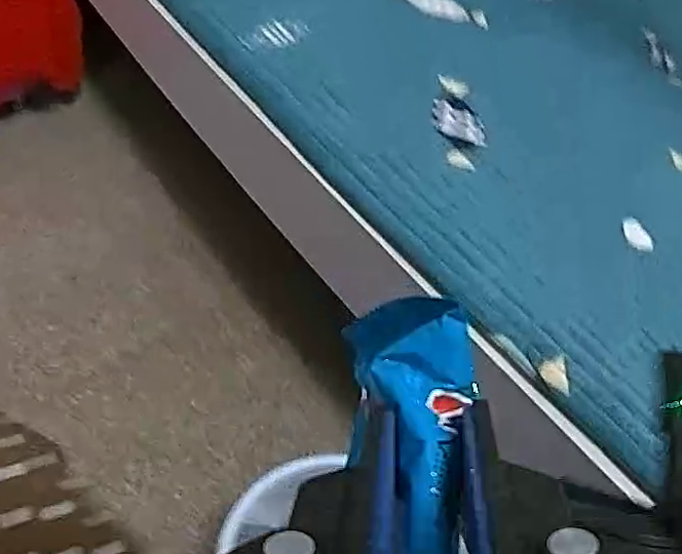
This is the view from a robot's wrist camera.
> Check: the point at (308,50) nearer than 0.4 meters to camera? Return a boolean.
false
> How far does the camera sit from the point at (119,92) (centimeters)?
Roughly 121.4 centimeters from the viewpoint.
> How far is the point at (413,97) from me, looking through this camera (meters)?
The depth is 0.706 meters.
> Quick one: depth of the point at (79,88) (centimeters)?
It's about 119.7 centimeters away.
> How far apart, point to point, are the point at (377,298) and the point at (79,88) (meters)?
Approximately 0.903 meters.
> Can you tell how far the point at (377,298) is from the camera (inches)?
Roughly 25.6 inches from the viewpoint.
